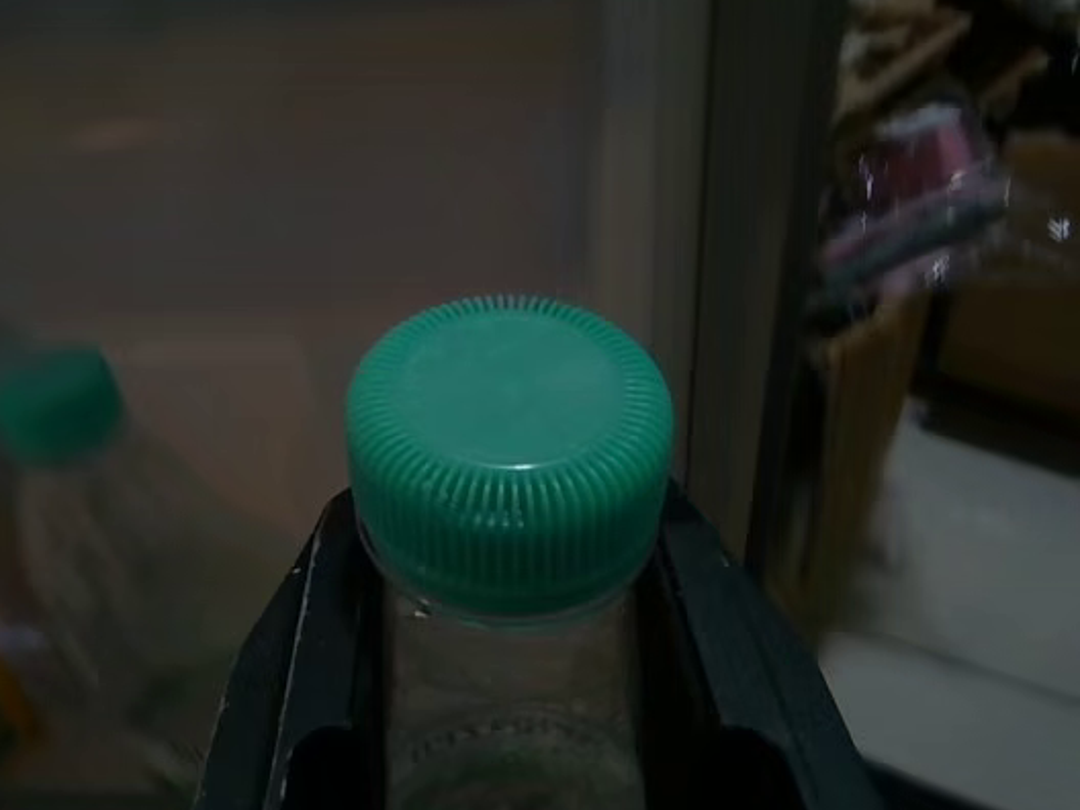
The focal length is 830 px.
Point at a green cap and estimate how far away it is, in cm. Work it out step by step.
Position in the image: (510, 418)
Edge pixels: (350, 456), (667, 456)
Size in the image = 667 - 350 = 317 px
True size ≈ 2.8 cm
Depth = focal length × true size / size in the image = 830 × 2.8 / 317 = 7.3 cm
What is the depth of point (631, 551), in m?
0.071
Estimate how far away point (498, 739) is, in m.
0.084
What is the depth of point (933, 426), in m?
0.893
